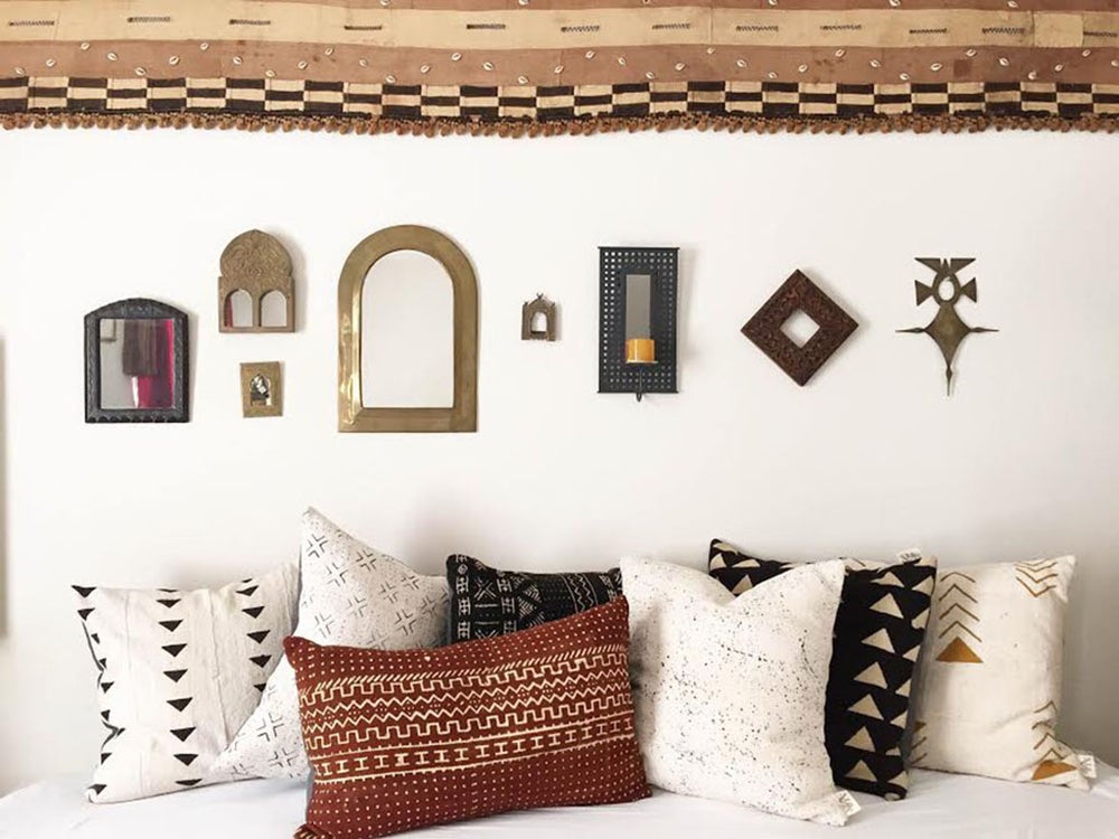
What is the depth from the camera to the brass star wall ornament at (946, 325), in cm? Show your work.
Opposite edges: (948, 257), (949, 394)
Actual span parallel to the image plane: about 32.9 cm
Apparent span = sqrt((949 - 948)^2 + (394 - 257)^2) = 137 px
Focal length: about 1100 px
Depth = focal length * actual span / apparent span = 1100 * 32.9 / 137 = 264.2 cm
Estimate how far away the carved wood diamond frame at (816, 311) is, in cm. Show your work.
Opposite edges: (829, 295), (770, 360)
Actual span parallel to the image plane: about 21.0 cm
Apparent span = sqrt((829 - 770)^2 + (360 - 295)^2) = 88 px
Depth = focal length * actual span / apparent span = 1100 * 21.0 / 88 = 262.5 cm
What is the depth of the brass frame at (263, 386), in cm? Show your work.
Opposite edges: (261, 362), (261, 417)
Actual span parallel to the image plane: about 13.3 cm
Apparent span = 417 - 362 = 55 px
Depth = focal length * actual span / apparent span = 1100 * 13.3 / 55 = 266.0 cm
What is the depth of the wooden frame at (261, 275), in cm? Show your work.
Opposite edges: (256, 229), (256, 333)
Actual span parallel to the image plane: about 24.5 cm
Apparent span = 333 - 229 = 104 px
Depth = focal length * actual span / apparent span = 1100 * 24.5 / 104 = 259.1 cm
